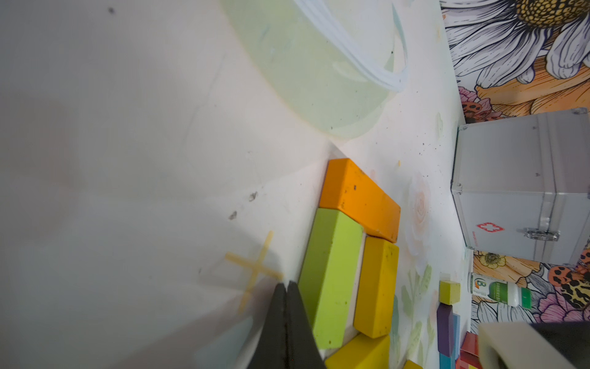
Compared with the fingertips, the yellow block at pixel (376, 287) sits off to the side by 6 centimetres to the right.
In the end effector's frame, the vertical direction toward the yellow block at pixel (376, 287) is down.
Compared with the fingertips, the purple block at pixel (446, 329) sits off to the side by 23 centimetres to the right.
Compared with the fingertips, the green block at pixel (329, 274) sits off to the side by 2 centimetres to the right.
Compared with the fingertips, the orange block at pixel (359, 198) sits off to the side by 4 centimetres to the right.
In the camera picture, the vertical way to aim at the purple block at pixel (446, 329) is down.
